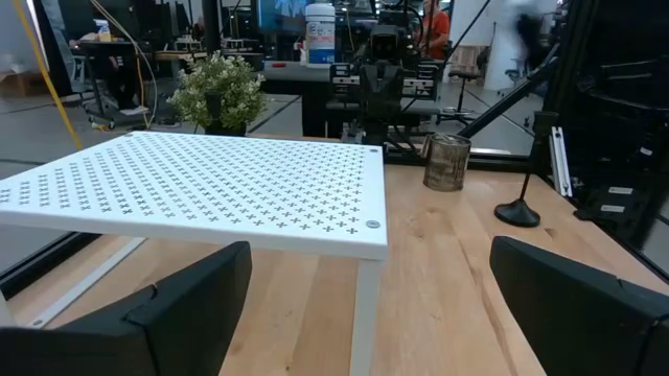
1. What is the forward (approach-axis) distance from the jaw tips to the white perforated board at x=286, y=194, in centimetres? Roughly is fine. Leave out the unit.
16
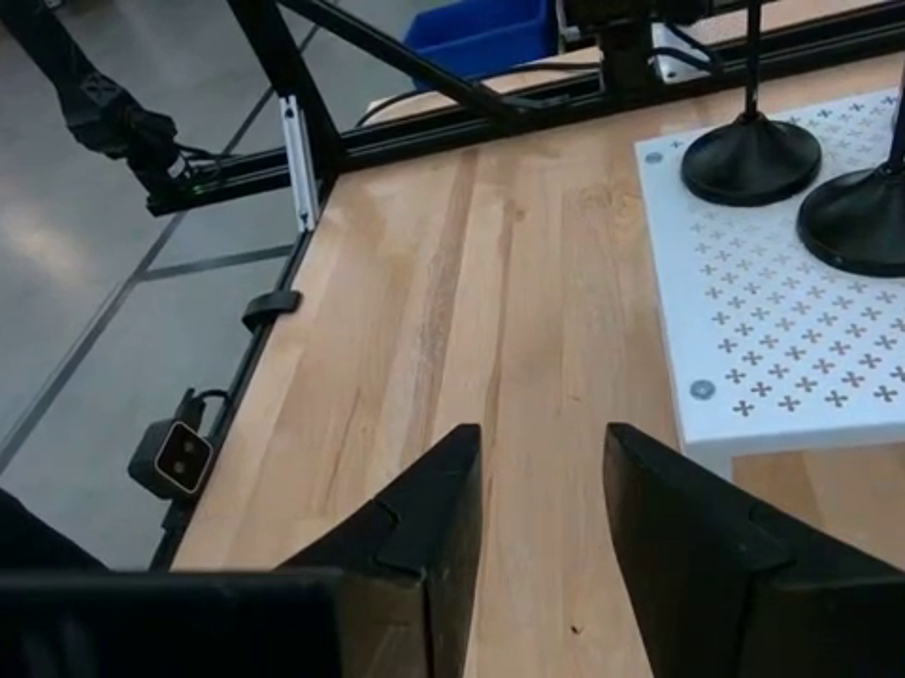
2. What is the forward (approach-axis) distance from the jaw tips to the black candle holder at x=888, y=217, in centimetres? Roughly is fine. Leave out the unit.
16
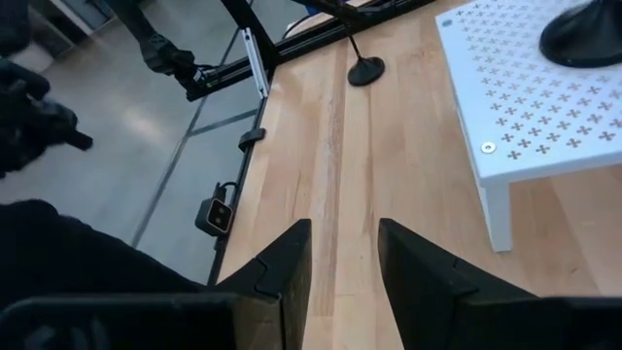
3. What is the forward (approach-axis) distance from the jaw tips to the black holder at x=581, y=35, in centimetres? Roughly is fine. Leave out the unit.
15
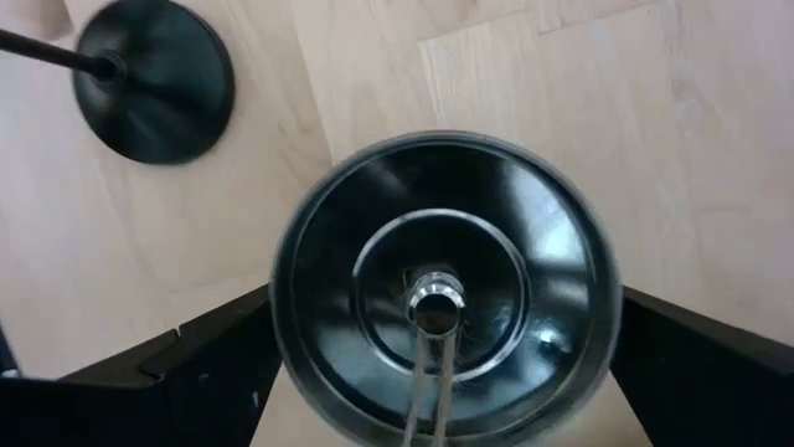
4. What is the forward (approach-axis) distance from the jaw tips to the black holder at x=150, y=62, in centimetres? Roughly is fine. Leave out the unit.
8
